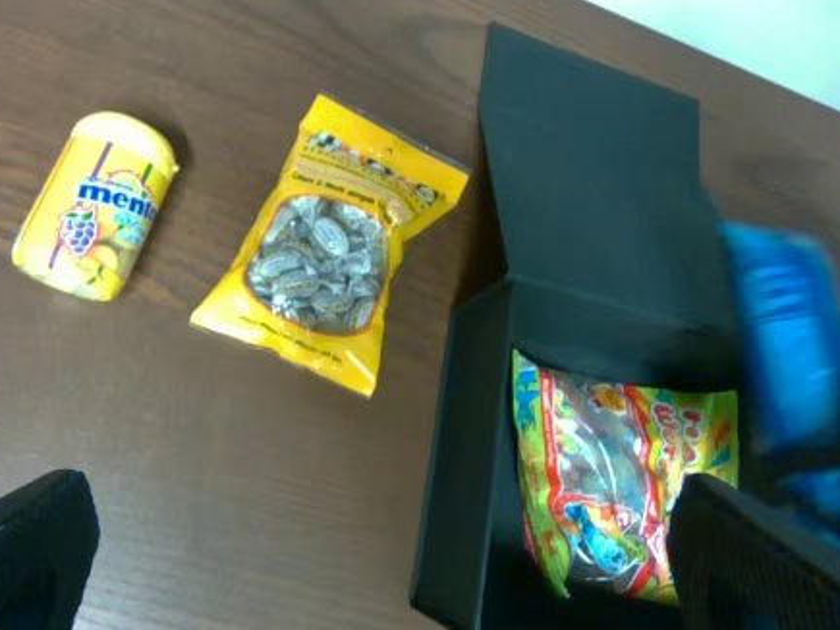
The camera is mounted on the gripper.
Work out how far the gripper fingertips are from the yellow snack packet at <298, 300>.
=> The yellow snack packet at <298, 300> is 27.2 centimeters away.
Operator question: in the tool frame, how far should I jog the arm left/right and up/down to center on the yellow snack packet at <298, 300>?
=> Aligning the claw with the yellow snack packet at <298, 300> in the gripper's own frame takes 4.6 centimeters to the left and 9.6 centimeters down.
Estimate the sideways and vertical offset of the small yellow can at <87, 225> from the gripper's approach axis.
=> To line the gripper up with the small yellow can at <87, 225> in its own frame, it should move 14.4 centimeters to the left and 3.8 centimeters down.
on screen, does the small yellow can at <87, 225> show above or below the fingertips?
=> The small yellow can at <87, 225> appears above the fingertips in the picture.
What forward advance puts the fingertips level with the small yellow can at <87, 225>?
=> Still 22.0 centimeters.
